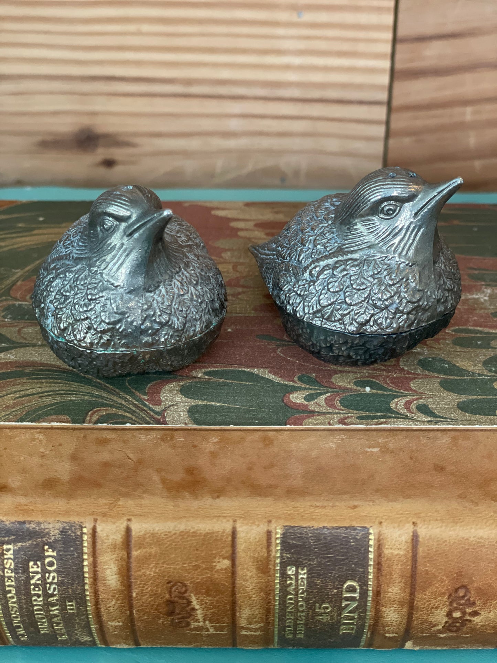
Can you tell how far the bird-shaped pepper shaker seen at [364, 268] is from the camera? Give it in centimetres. about 24 cm
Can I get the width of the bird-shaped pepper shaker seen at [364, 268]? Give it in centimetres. about 4 cm
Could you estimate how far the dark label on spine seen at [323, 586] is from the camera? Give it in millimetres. about 223 mm
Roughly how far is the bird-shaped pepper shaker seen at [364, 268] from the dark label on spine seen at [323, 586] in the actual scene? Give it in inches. about 3 in
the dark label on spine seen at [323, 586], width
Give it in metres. about 0.02 m
